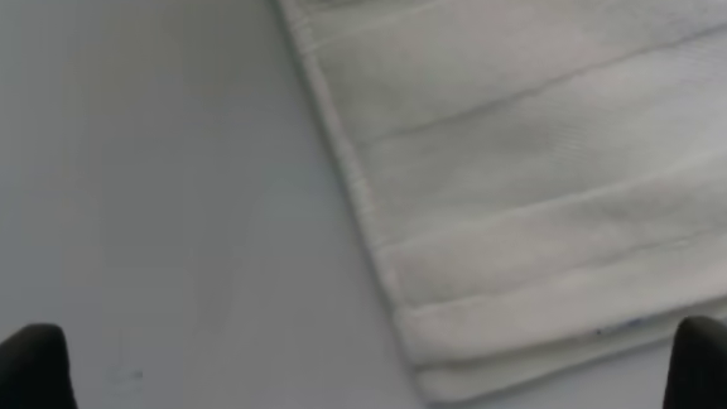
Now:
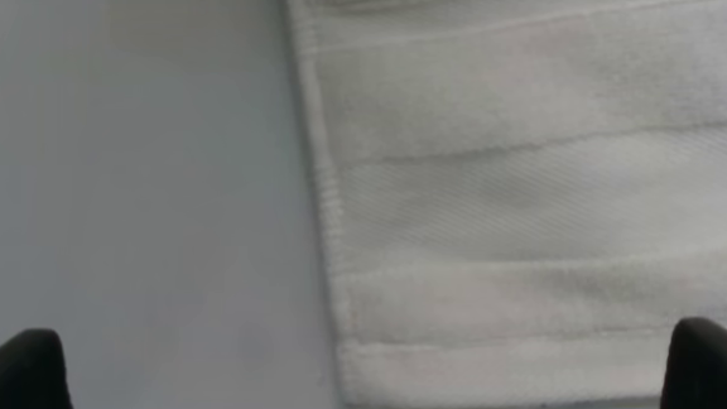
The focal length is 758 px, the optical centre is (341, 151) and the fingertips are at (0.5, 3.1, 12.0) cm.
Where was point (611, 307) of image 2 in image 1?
[641, 226]
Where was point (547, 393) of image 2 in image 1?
[597, 319]
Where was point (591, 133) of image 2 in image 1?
[586, 67]
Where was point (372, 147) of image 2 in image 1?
[384, 123]
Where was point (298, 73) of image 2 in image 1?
[304, 71]
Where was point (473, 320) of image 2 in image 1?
[512, 264]
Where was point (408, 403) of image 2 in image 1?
[468, 353]
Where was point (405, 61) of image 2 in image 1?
[399, 37]
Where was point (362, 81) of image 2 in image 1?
[363, 64]
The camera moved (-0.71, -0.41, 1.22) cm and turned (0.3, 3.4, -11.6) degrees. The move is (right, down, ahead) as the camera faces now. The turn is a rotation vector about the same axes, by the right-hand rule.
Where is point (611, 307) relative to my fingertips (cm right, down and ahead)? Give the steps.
Same point in image 1: (641, 226)
Lens distortion: small
With the camera's turn undone = (641, 226) rotated by (-0.3, -3.4, 11.6) degrees = (570, 282)
Disparity in x = 570 - 611 = -41 px
Pixels from centre = 570 - 341 = 229 px
Depth = (focal length * move right - pixels from centre * move ahead) / disparity = (758 * (-0.71) - 229 * 1.22) / (-41) = (-538.18 - 279.38) / (-41) = -817.56 / (-41) = 19.9 cm
Right of the camera = (x - centre x) * depth / focal length = (611 - 341) * 19.9 / 758 = 7.1 cm
Down from the camera = (y - centre y) * depth / focal length = (307 - 151) * 19.9 / 758 = 4.1 cm
Offset = (right, down, depth) - fingertips = (7.1, 4.1, 19.9) - (0.5, 3.1, 12.0) = (6.6, 1.0, 7.9) cm
Between the fingers? no
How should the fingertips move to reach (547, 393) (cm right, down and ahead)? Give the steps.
Same point in image 1: (597, 319)
Lens distortion: small
With the camera's turn undone = (597, 319) rotated by (-0.3, -3.4, 11.6) degrees = (510, 363)
Disparity in x = 510 - 547 = -37 px
Pixels from centre = 510 - 341 = 169 px
Depth = (focal length * move right - pixels from centre * move ahead) / disparity = (758 * (-0.71) - 169 * 1.22) / (-37) = (-538.18 - 206.18) / (-37) = -744.36 / (-37) = 20.1 cm
Right of the camera = (x - centre x) * depth / focal length = (547 - 341) * 20.1 / 758 = 5.5 cm
Down from the camera = (y - centre y) * depth / focal length = (393 - 151) * 20.1 / 758 = 6.4 cm
Offset = (right, down, depth) - fingertips = (5.5, 6.4, 20.1) - (0.5, 3.1, 12.0) = (5.0, 3.3, 8.1) cm
Between the fingers? no
